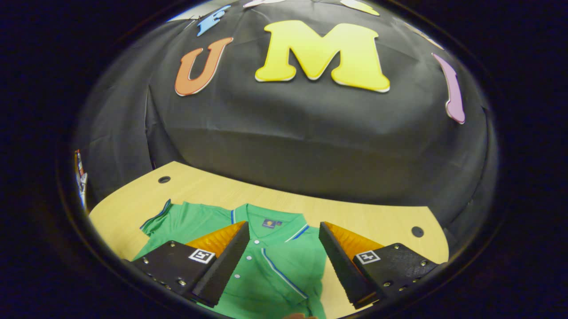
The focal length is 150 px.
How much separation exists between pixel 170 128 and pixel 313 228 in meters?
0.68

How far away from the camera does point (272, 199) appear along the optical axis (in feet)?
1.25

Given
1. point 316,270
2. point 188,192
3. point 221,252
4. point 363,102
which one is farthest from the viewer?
point 188,192

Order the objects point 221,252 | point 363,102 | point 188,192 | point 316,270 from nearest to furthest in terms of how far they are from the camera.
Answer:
point 221,252, point 316,270, point 363,102, point 188,192

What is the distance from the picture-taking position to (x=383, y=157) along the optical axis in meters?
0.31

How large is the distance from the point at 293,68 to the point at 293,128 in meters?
0.19

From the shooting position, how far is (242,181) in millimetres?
465

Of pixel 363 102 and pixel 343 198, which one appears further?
pixel 343 198

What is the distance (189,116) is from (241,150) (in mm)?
275

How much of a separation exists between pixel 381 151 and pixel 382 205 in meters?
0.20

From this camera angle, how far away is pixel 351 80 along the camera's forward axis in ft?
0.88

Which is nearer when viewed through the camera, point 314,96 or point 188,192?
point 314,96

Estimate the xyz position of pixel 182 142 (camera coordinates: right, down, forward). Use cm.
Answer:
(-42.3, -9.9, 47.3)

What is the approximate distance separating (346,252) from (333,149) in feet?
0.98

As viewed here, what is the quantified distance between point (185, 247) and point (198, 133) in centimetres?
47.8

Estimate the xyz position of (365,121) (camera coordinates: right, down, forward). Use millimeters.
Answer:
(195, -115, 292)

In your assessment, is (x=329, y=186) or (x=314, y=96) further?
(x=329, y=186)

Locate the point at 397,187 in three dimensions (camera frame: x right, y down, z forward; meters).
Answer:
(0.348, 0.084, 0.332)

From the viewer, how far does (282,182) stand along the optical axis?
425mm

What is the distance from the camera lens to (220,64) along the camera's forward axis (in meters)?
0.33

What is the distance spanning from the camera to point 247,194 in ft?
1.29

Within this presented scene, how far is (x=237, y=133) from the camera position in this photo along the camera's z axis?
39.6 centimetres

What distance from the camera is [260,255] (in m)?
0.20
